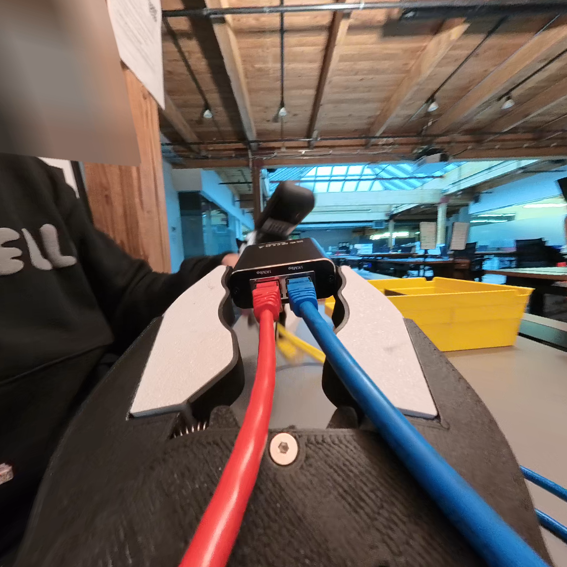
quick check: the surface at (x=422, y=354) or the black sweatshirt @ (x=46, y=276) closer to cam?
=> Closer: the surface at (x=422, y=354)
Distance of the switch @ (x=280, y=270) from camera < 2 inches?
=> no
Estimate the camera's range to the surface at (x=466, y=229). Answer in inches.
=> Roughly 110.0 inches.
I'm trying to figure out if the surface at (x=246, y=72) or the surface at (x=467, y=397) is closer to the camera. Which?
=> I'd say the surface at (x=467, y=397).
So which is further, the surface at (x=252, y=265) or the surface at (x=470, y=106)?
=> I think the surface at (x=470, y=106).
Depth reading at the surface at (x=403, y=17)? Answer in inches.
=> About 86.1 inches from the camera.
